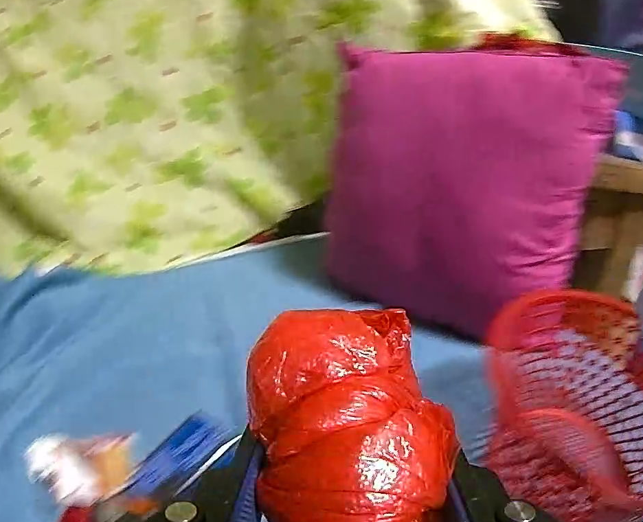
[request] What is the Euclidean distance between the red plastic bag wad near (352, 437) and the blue sheet near (104, 347)?
[reply] 571 millimeters
[request] When you look at this photo, can you tell me which of the two, the spot at (542, 148) or the blue sheet near (104, 347), is positioned farther away from the camera that took it?
[reply] the blue sheet near (104, 347)
[request] Please report the distance between the lens and the magenta cushion near (469, 174).
[reply] 435 millimeters
[request] Depth of the spot at (132, 246) from the viewer?
[reply] 860 millimeters
[request] For the log: distance between the magenta cushion near (469, 174) and the spot at (144, 286)?
[reply] 576 millimeters
[request] What's the range from the camera to the red plastic bag wad near (352, 437)?
[reply] 82 millimeters
[request] Report the depth value at the spot at (377, 402).
[reply] 88 millimeters
[request] What depth does the camera see the spot at (261, 370) at?
[reply] 97 millimeters
